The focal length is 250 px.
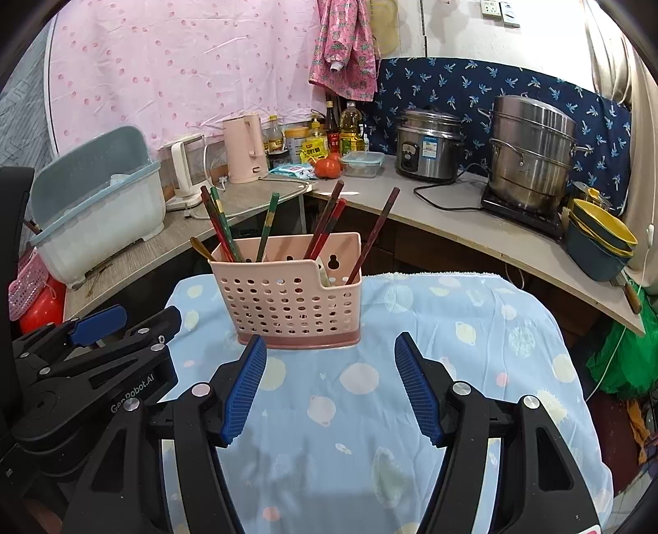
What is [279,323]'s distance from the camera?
32.9 cm

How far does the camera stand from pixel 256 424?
0.26 meters

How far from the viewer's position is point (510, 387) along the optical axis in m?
0.25

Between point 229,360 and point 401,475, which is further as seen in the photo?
point 229,360

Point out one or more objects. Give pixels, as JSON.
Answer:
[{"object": "spoon handle", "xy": [202, 249]}]

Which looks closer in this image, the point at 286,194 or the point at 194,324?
the point at 194,324

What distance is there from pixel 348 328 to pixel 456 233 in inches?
14.77

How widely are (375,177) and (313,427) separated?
83.7 centimetres

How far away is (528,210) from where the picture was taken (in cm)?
55.2

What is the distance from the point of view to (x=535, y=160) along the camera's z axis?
44.9cm

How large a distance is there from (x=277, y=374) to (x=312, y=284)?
132 millimetres

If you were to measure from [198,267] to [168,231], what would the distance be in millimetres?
293

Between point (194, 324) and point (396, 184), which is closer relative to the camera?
point (194, 324)

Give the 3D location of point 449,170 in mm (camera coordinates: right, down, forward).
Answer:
(426, -382, 790)

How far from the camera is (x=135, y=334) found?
0.311 ft

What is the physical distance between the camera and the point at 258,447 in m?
0.24

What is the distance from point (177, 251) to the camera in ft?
1.63

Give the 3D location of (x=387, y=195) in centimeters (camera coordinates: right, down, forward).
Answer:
(16.8, -24.2, 72.7)
